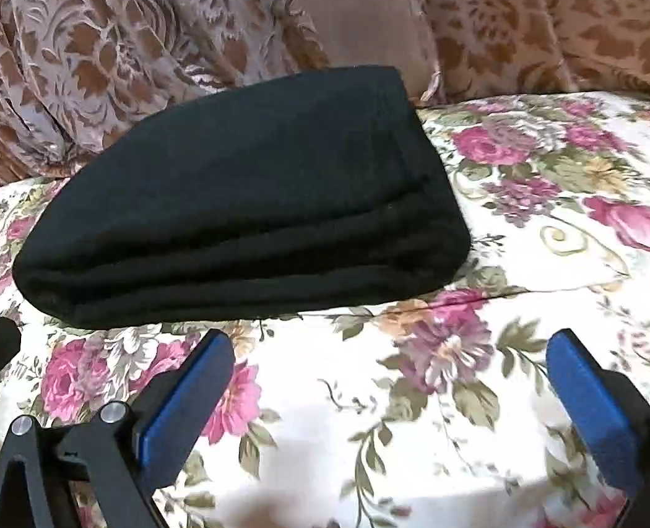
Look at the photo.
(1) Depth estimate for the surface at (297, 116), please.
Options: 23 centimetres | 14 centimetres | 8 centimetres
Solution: 23 centimetres
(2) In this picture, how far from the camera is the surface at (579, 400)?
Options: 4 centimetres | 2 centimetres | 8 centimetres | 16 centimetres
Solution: 8 centimetres
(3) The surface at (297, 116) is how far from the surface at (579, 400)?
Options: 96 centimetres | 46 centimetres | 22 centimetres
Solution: 22 centimetres
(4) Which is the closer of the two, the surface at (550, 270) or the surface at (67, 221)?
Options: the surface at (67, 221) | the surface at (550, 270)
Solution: the surface at (550, 270)
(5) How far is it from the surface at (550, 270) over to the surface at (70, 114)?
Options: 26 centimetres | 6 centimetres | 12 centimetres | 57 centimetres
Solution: 57 centimetres
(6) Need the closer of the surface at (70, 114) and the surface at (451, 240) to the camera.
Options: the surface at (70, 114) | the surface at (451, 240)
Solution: the surface at (451, 240)
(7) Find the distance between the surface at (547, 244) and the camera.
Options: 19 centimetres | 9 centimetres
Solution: 19 centimetres
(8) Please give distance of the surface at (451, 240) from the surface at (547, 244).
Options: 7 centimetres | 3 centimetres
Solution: 7 centimetres
